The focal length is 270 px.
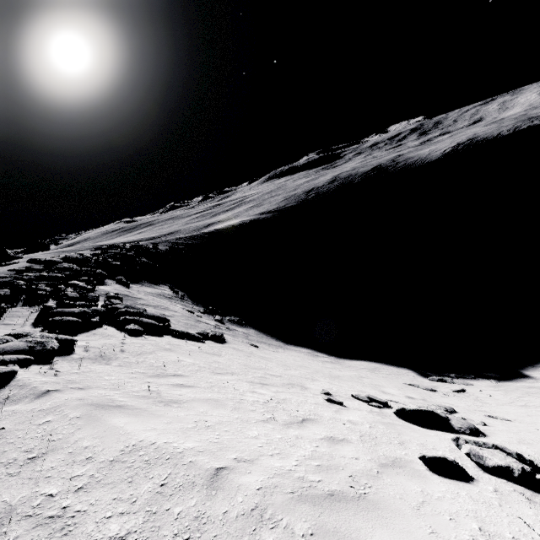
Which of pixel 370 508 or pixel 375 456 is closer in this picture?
pixel 370 508

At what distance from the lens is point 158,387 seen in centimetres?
691

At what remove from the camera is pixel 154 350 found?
10.4 m

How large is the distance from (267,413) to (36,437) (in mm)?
4386

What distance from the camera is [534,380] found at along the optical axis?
723 inches

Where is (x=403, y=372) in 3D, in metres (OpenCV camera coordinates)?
(9.81, 7.52, 19.80)

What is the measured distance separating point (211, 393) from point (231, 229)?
50185mm

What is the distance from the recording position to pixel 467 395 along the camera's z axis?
53.8ft

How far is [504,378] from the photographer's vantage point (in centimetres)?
1914

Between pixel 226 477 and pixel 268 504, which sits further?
pixel 226 477

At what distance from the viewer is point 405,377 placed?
61.7 feet

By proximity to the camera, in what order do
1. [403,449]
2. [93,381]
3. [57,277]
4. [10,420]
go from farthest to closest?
[57,277], [93,381], [403,449], [10,420]

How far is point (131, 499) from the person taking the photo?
323 cm

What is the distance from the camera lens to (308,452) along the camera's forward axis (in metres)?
4.76

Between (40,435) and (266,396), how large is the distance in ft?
17.1

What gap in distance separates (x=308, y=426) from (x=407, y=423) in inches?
166

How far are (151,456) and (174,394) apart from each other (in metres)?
2.90

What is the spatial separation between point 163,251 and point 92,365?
30157 mm

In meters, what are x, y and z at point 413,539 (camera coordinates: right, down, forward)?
(1.56, 2.94, 2.95)

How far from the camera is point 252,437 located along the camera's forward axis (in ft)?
16.3

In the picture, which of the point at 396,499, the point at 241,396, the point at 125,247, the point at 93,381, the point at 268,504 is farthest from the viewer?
the point at 125,247

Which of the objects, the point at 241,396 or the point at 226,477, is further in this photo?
the point at 241,396

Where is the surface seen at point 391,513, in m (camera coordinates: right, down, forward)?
(1.51, 3.04, 3.37)
